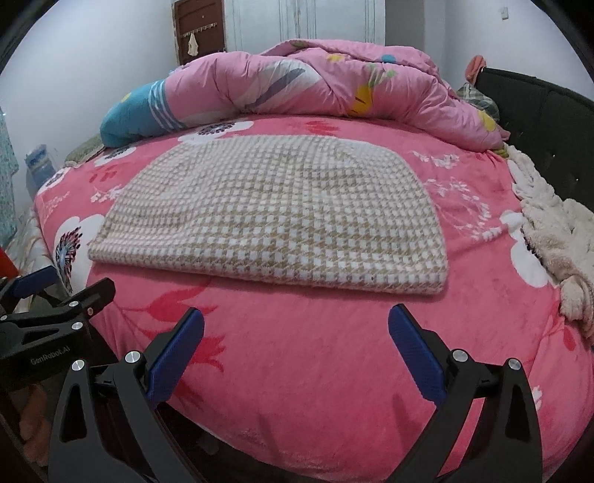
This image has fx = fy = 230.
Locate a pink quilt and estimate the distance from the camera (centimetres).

[316, 82], 58 centimeters

